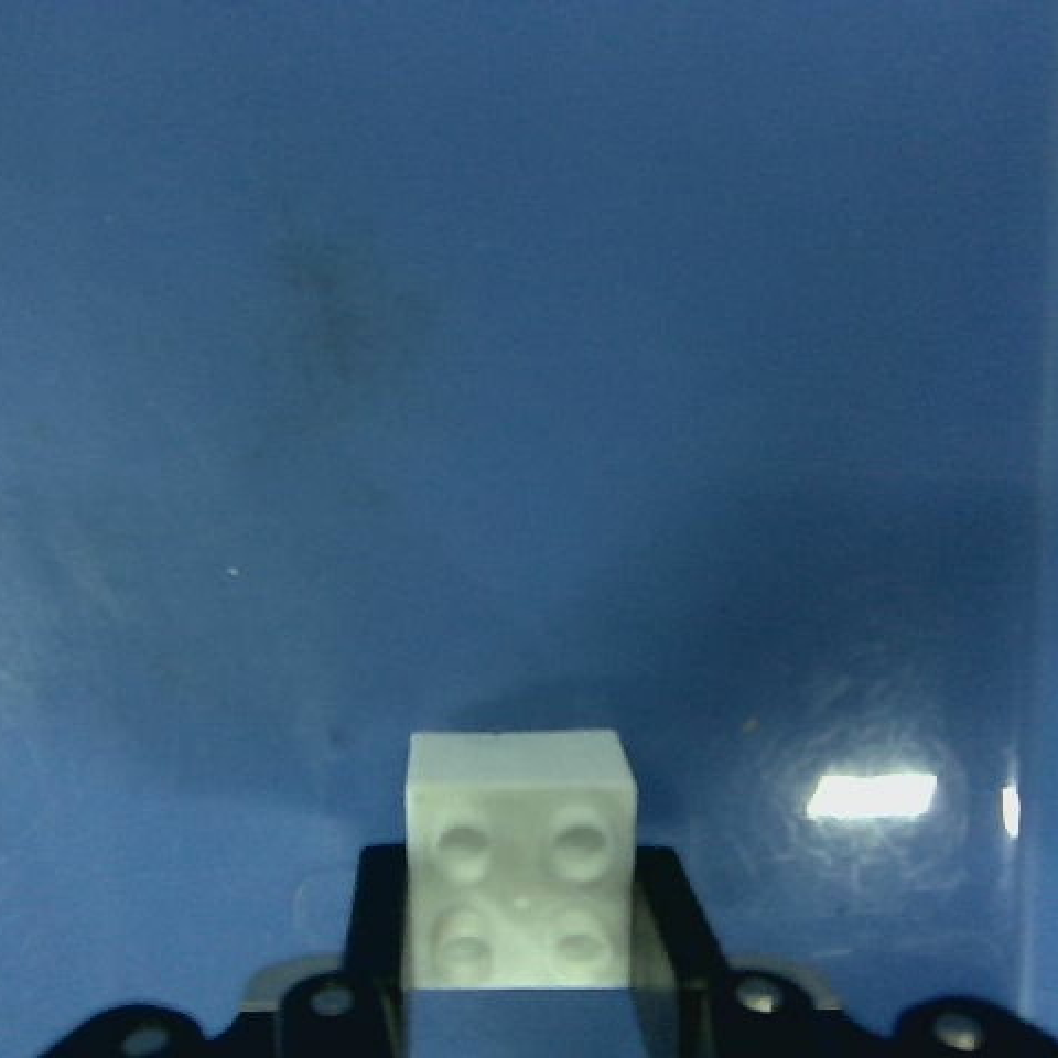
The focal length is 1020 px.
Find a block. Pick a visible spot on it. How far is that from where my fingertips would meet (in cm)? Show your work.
Where the fingertips would meet: at (527, 899), depth ≈ 16.0 cm
Block: at (519, 814), depth ≈ 14.2 cm
Ahead = object depth − fingertip depth = 14.2 − 16.0 = -1.8 cm
Right of the fingertips ≈ -0.3 cm
Down from the fingertips ≈ -1.8 cm
Distance = √(ahead² + right² + down²) = √((-1.8)² + (-0.3)² + (-1.8)²) = 2.6 cm
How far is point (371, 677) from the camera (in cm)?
16.6
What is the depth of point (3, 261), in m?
0.161
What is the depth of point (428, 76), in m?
0.153
